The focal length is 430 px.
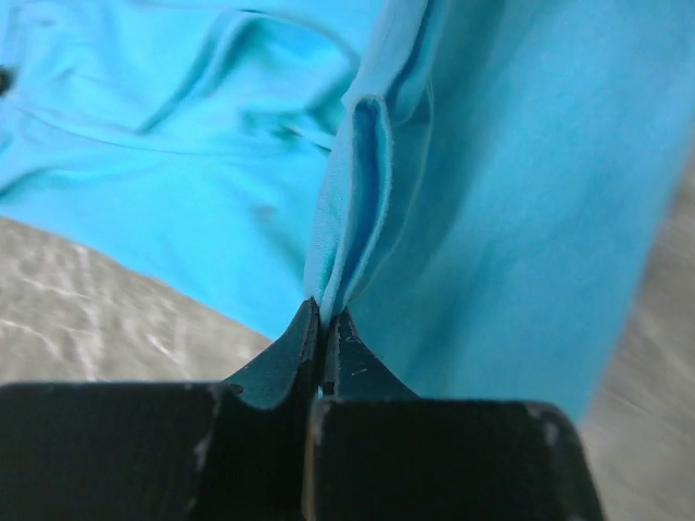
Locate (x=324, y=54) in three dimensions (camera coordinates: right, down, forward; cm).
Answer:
(-1.1, -10.8, 21.8)

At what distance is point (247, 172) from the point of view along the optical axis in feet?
0.77

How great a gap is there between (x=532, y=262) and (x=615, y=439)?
0.09 metres

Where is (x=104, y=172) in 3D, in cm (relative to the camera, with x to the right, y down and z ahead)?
(-14.8, -5.6, 25.9)

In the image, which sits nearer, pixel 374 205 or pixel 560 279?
pixel 374 205

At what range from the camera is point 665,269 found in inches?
7.20

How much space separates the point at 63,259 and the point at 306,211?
0.596ft

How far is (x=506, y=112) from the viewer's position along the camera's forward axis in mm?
192

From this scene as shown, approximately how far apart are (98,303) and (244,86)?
16.8 cm

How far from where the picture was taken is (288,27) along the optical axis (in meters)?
0.22

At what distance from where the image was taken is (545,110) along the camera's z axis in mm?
188

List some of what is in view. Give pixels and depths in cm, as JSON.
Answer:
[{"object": "turquoise t-shirt", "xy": [510, 195], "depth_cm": 19.0}]

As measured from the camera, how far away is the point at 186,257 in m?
0.25

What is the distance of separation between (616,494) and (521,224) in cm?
12.7

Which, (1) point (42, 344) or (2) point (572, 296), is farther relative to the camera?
(1) point (42, 344)

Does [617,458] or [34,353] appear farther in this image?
[34,353]

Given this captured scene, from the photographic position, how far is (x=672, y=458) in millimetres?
180

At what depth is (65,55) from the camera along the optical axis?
276mm
